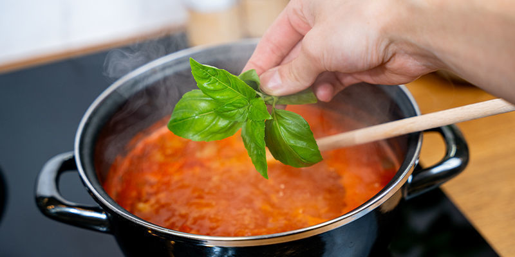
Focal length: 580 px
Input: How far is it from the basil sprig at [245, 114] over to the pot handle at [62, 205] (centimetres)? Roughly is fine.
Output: 13
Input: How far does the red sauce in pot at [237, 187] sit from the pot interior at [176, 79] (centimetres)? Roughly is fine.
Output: 11
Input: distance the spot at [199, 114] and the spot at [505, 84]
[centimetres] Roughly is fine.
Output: 18
